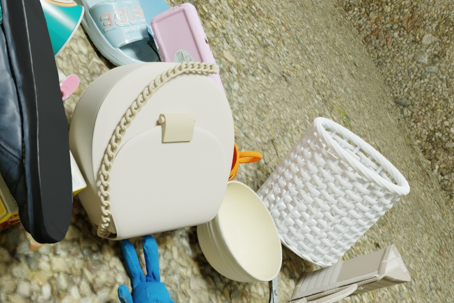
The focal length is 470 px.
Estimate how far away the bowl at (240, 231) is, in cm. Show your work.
Endpoints: (240, 182), (241, 282)
Real span ≈ 15.0 cm
Span in the image = √((241 - 240)² + (282 - 182)²) = 100 px
Distance = focal length · real span / span in the image = 470 · 15.0 / 100 = 70.5 cm
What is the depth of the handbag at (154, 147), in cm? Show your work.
Endpoints: (154, 61), (153, 234)
Real span ≈ 21.4 cm
Span in the image = √((154 - 153)² + (234 - 61)²) = 173 px
Distance = focal length · real span / span in the image = 470 · 21.4 / 173 = 58.1 cm
